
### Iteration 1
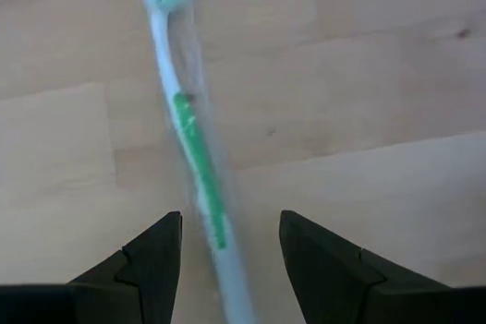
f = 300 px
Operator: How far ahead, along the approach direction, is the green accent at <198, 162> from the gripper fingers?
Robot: ~1.6cm
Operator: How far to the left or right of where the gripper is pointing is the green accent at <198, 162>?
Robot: left by 1.1cm

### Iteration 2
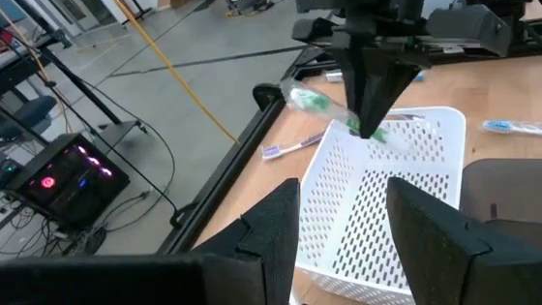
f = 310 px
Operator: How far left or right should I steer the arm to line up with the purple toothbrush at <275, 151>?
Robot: left by 6.9cm
